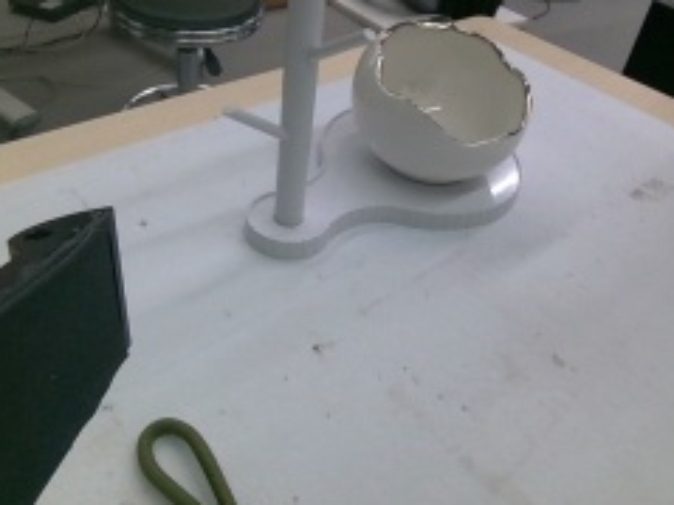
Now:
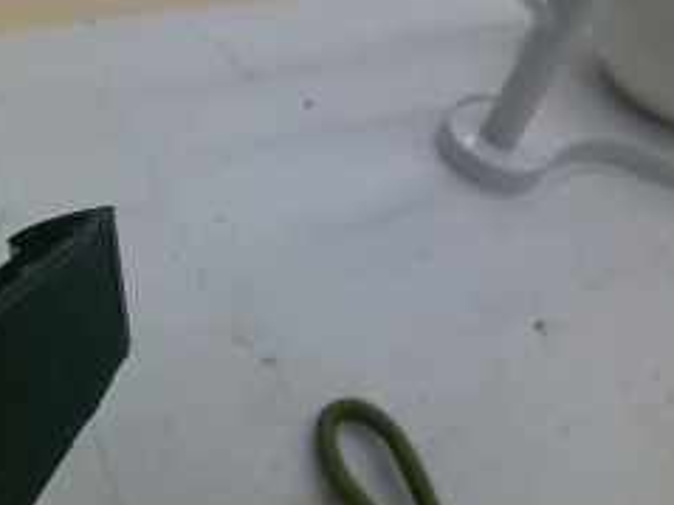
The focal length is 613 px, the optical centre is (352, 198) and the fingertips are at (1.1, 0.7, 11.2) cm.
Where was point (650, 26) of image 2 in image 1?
[382, 120]
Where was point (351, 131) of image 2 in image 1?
[176, 237]
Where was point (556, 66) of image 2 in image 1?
[306, 163]
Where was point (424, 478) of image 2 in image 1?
[214, 463]
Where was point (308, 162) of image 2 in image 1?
[141, 265]
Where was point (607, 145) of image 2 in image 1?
[376, 209]
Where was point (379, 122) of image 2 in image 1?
[198, 226]
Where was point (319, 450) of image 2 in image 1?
[139, 458]
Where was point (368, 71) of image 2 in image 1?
[191, 190]
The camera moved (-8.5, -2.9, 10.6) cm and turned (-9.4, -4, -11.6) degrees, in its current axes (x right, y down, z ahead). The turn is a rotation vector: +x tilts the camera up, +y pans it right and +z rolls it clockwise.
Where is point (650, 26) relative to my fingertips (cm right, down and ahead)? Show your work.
Match in image 1: (382, 120)
Lens distortion: small
With the camera's turn undone = (382, 120) rotated by (9.4, 4, 11.6) degrees = (453, 27)
Parallax in x = 453 - 650 = -197 px
Pixels from centre = 453 - 352 = 101 px
Depth = (focal length × move right - pixels from centre × move ahead) / parallax = (613 × (-8.5) - 101 × 10.6) / (-197) = (-5210.5 - 1070.6) / (-197) = -6281.1 / (-197) = 31.9 cm
Right of the camera = (x - centre x) × depth / focal length = (650 - 352) × 31.9 / 613 = 15.5 cm
Down from the camera = (y - centre y) × depth / focal length = (26 - 198) × 31.9 / 613 = -9.0 cm
From the fingertips = (right, down, depth) - fingertips = (15.5, -9.0, 31.9) - (1.1, 0.7, 11.2) = (14.4, -9.7, 20.7) cm
Would the fingertips close on that exact spot? no
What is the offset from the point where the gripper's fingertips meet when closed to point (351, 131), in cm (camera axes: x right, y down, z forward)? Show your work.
Match in image 1: (176, 237)
Lens distortion: small
With the camera's turn undone = (176, 237) rotated by (9.4, 4, 11.6) degrees = (226, 105)
Parallax in x = 226 - 351 = -125 px
Pixels from centre = 226 - 352 = -126 px
Depth = (focal length × move right - pixels from centre × move ahead) / parallax = (613 × (-8.5) - (-126) × 10.6) / (-125) = (-5210.5 - (-1335.6)) / (-125) = -3874.9 / (-125) = 31.0 cm
Right of the camera = (x - centre x) × depth / focal length = (351 - 352) × 31.0 / 613 = -0.1 cm
Down from the camera = (y - centre y) × depth / focal length = (131 - 198) × 31.0 / 613 = -3.4 cm
From the fingertips = (right, down, depth) - fingertips = (-0.1, -3.4, 31.0) - (1.1, 0.7, 11.2) = (-1.2, -4.1, 19.8) cm
Would the fingertips close on that exact spot? no
